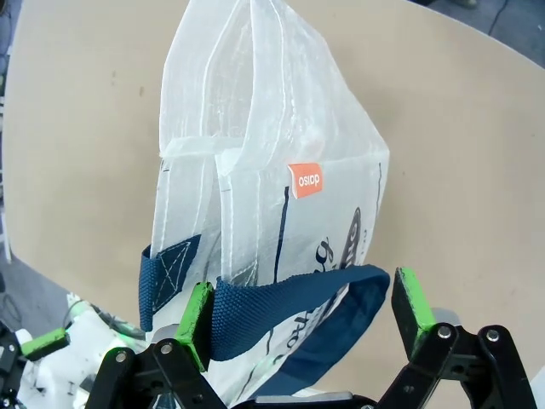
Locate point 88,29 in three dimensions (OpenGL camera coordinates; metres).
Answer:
(-0.281, 0.276, -0.352)

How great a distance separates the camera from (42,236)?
49.2 cm

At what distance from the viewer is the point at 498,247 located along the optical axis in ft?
1.144

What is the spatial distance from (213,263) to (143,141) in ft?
1.035

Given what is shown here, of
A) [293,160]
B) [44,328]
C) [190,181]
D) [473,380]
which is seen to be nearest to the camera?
[473,380]

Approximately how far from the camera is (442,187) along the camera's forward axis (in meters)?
0.343

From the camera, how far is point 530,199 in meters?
0.320

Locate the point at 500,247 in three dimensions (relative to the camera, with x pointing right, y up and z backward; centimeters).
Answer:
(31.7, -5.1, -34.8)

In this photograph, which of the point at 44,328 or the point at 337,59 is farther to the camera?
the point at 44,328

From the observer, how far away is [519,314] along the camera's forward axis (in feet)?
1.213

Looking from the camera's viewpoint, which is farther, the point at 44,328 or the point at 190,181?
the point at 44,328

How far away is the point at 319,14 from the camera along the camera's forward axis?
0.305 metres

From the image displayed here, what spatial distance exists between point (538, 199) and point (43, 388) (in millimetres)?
973

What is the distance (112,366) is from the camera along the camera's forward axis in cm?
8.3

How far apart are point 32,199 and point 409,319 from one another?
2.084 ft

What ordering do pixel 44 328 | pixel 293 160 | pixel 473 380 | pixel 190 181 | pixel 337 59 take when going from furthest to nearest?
pixel 44 328 > pixel 337 59 > pixel 293 160 > pixel 190 181 > pixel 473 380

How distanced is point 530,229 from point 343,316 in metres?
0.316

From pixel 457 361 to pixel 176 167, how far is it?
0.121 meters

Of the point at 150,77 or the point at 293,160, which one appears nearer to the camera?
the point at 293,160

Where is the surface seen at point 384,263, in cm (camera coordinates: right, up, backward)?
(14.7, -7.0, -38.7)

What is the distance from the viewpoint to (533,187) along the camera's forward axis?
31.4cm

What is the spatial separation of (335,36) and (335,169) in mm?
221

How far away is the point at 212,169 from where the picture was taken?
12.4 cm
